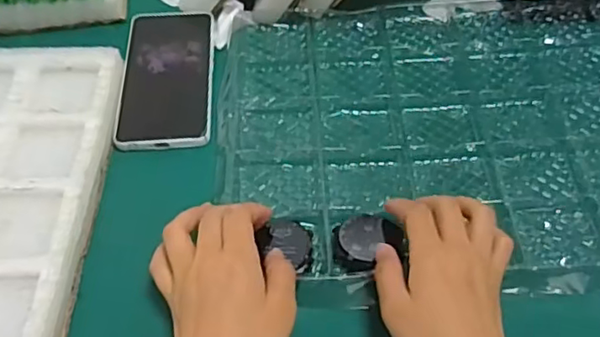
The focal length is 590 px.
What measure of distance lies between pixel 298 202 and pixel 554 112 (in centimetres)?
24.4

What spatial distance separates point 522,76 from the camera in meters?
0.54

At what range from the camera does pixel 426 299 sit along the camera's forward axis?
1.150 feet

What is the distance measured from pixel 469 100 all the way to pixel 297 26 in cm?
18.7

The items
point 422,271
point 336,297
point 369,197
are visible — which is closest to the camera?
point 422,271

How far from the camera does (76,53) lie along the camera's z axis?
1.780 feet

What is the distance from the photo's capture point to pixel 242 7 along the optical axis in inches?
23.30

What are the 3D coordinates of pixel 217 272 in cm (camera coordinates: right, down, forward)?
(-4.8, 6.2, 35.6)

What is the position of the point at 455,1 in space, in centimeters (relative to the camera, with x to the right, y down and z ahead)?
(16.0, -17.1, 60.3)

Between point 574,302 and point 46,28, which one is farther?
point 46,28

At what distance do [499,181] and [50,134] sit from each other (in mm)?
360

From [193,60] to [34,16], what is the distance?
165 mm

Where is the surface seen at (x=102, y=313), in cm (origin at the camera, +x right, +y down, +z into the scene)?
(-13.4, 9.9, 41.3)

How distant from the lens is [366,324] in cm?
39.4

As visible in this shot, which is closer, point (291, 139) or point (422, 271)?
point (422, 271)

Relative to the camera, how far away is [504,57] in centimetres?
55.2

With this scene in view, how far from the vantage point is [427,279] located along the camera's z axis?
35.5cm

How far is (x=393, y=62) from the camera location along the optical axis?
21.91 inches

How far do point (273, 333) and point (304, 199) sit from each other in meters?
0.14

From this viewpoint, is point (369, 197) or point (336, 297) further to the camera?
point (369, 197)

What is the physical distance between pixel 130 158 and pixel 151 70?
96mm

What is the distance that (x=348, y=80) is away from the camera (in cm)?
54.7

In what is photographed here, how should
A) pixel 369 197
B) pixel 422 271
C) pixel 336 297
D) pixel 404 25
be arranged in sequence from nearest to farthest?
1. pixel 422 271
2. pixel 336 297
3. pixel 369 197
4. pixel 404 25
